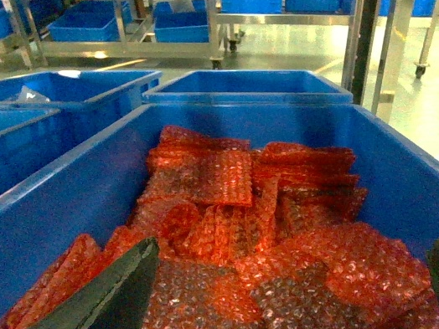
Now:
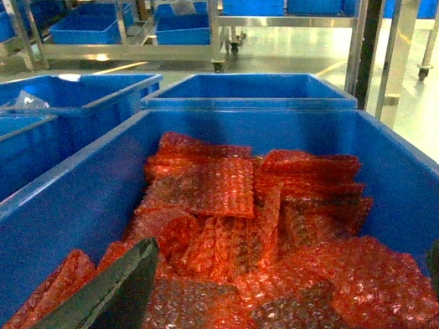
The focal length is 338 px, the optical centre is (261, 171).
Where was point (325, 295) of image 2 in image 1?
[319, 274]
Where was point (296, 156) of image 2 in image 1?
[293, 148]
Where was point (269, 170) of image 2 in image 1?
[267, 162]
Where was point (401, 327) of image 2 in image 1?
[390, 302]
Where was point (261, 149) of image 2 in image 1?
[260, 142]
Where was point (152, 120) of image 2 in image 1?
[153, 114]
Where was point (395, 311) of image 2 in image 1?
[384, 288]
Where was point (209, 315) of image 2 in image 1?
[210, 292]
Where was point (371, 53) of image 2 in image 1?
[367, 50]
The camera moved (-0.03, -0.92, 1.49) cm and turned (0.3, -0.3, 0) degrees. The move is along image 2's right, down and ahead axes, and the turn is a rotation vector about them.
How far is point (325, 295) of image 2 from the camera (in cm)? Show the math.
In image 1: (319, 274)
Lens distortion: small
Without the rotation = (319, 274) rotated by (-0.3, 0.3, 0) degrees = (321, 276)
Shift in y = 276 − 295 = -19 px
Pixels from centre = 276 − 171 = 105 px
Depth = (focal length × move down − pixels from centre × move ahead) / shift = (338 × (-0.92) − 105 × 1.49) / (-19) = (-310.96 − 156.45) / (-19) = -467.41 / (-19) = 24.6 cm
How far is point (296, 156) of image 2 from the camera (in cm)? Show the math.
In image 1: (293, 148)
Lens distortion: small
Without the rotation = (293, 148) rotated by (-0.3, 0.3, 0) degrees = (295, 150)
Shift in y = 150 − 156 = -6 px, too small to triangulate
Depth ≈ 45.6 cm
